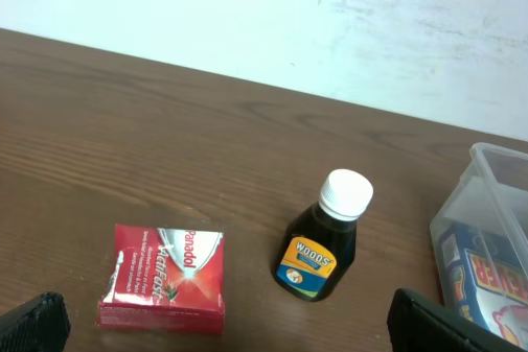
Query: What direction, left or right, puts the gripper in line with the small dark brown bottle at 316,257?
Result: right
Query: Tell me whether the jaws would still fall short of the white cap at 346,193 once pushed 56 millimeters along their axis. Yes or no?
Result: yes
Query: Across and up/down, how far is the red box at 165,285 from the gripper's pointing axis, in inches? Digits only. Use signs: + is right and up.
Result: -1.4, -3.6
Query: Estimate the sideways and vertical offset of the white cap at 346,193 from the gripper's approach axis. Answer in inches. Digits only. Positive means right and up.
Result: 3.2, -1.0
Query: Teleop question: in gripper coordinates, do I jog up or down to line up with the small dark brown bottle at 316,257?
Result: down
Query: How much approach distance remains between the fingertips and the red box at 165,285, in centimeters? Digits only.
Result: 11.0
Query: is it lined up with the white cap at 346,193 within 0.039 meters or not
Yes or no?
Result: no
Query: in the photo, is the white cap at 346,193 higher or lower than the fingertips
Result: higher
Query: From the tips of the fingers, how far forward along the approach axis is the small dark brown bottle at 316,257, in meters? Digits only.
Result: 0.127
